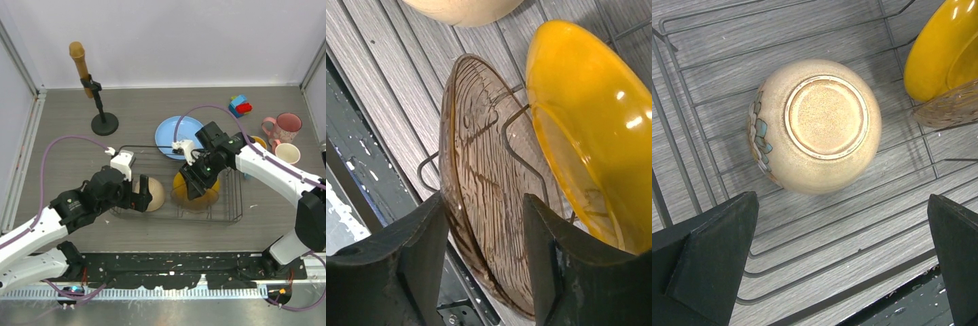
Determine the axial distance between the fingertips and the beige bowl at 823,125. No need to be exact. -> 3 in.
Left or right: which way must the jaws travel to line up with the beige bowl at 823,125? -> Left.
